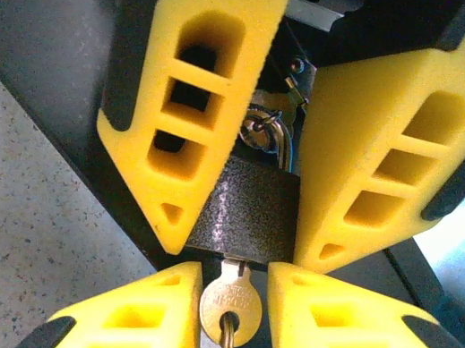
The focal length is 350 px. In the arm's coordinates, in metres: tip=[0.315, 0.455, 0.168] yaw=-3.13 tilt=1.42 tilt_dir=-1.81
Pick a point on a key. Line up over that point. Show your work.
Key: at (229, 307)
Where the gripper would land: (235, 279)
Gap right in the image ≈ -0.001 m
Gap up in the image ≈ -0.007 m
Image right, in the arm's axes = (cos(yaw), sin(yaw)) = (cos(-3.13), sin(-3.13)) = (-1.000, -0.012)
Image up, in the arm's axes = (-sin(yaw), cos(yaw)) = (0.012, -1.000)
Move = gap right × image right + gap up × image up = -0.001 × (-1.000, -0.012) + (-0.007) × (0.012, -1.000) = (0.001, 0.007) m
Goal = tip + move = (0.315, 0.455) + (0.001, 0.007) = (0.316, 0.462) m
Distance to move = √(0.001² + 0.007²) = 0.007 m
Lined up before moving (within 0.02 m)? 0.007 < 0.02, so yes
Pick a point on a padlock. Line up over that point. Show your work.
Padlock: at (246, 204)
Where the gripper would land: (235, 279)
Gap right in the image ≈ -0.015 m, after correcting for the viewing angle (in raw pixels, the point is right of the landing spot)
Gap up in the image ≈ 0.011 m
Image right, in the arm's axes = (cos(yaw), sin(yaw)) = (cos(-3.13), sin(-3.13)) = (-1.000, -0.012)
Image up, in the arm's axes = (-sin(yaw), cos(yaw)) = (0.012, -1.000)
Move = gap right × image right + gap up × image up = -0.015 × (-1.000, -0.012) + 0.011 × (0.012, -1.000) = (0.015, -0.011) m
Goal = tip + move = (0.315, 0.455) + (0.015, -0.011) = (0.330, 0.444) m
Distance to move = √(0.015² + (-0.011)²) = 0.019 m
Lined up before moving (within 0.02 m)? 0.019 < 0.02, so yes
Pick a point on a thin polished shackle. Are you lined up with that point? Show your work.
Thin polished shackle: at (275, 140)
Where the gripper would land: (235, 279)
Gap right in the image ≈ -0.009 m, after correcting for the viewing angle (in raw pixels, the point is right of the landing spot)
Gap up in the image ≈ 0.036 m
Image right, in the arm's axes = (cos(yaw), sin(yaw)) = (cos(-3.13), sin(-3.13)) = (-1.000, -0.012)
Image up, in the arm's axes = (-sin(yaw), cos(yaw)) = (0.012, -1.000)
Move = gap right × image right + gap up × image up = -0.009 × (-1.000, -0.012) + 0.036 × (0.012, -1.000) = (0.009, -0.036) m
Goal = tip + move = (0.315, 0.455) + (0.009, -0.036) = (0.324, 0.419) m
Distance to move = √(0.009² + (-0.036)²) = 0.037 m
Lined up (within 0.02 m)? 0.037 ≥ 0.02, so no
